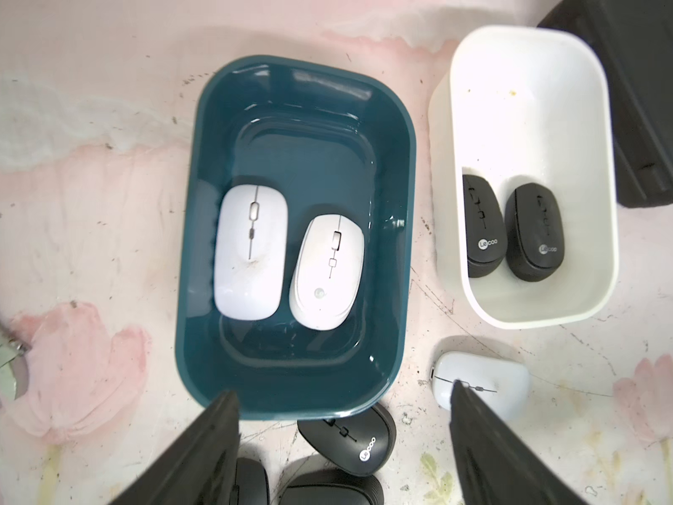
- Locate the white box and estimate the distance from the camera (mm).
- x=529, y=87, 301 mm
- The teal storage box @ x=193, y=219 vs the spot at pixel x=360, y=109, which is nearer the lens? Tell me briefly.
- It's the teal storage box @ x=193, y=219.
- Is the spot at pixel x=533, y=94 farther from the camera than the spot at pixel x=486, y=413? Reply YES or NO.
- YES
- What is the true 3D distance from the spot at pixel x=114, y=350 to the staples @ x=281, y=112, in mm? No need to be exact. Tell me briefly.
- I can't tell, because I don't see any staples.
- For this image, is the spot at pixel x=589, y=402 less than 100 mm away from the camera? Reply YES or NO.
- NO
